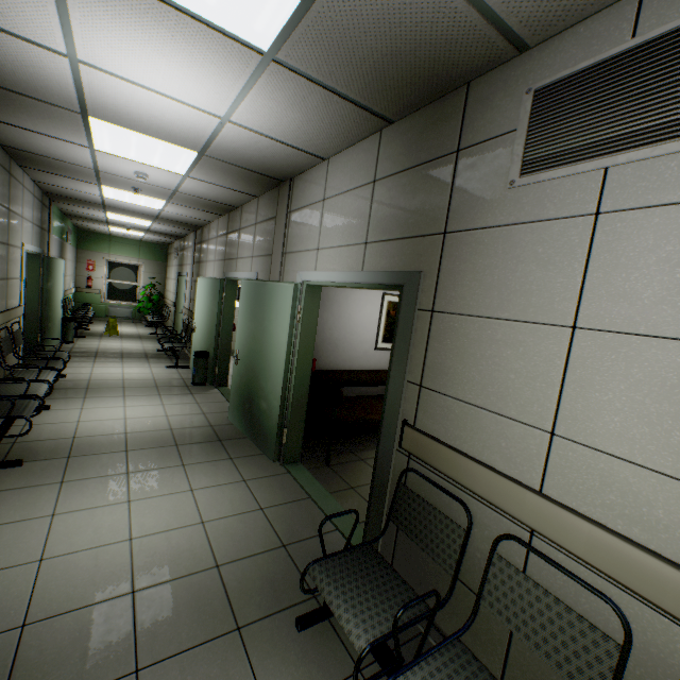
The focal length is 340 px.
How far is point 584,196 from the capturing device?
4.87ft

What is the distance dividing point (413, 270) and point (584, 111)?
114 centimetres

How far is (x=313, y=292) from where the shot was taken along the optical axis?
3.69 m

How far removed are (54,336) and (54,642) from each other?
8.21 m

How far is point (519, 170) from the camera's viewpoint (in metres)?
1.73

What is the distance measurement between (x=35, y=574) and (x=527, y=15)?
4035 mm

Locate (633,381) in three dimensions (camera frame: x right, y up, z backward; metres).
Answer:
(1.13, -0.16, -1.31)

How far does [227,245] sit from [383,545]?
562 cm

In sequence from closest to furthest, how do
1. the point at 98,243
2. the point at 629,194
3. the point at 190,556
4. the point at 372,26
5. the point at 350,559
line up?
the point at 629,194 < the point at 372,26 < the point at 350,559 < the point at 190,556 < the point at 98,243

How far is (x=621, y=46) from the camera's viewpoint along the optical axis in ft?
4.58

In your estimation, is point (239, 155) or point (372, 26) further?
point (239, 155)

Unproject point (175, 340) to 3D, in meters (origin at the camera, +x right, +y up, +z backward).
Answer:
(-4.02, -0.01, -8.33)

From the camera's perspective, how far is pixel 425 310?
2215mm

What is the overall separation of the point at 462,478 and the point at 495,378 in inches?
22.9

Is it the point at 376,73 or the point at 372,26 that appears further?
the point at 376,73

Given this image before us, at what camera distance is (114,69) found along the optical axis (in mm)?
2338

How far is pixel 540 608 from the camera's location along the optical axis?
143 centimetres

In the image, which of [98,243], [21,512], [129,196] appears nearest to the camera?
[21,512]

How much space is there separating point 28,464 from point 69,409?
1.56 meters

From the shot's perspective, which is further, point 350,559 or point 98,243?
point 98,243

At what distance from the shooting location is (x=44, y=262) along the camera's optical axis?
7.02 meters

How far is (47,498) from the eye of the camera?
111 inches

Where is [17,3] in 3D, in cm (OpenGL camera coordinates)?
(-176, 183, -185)
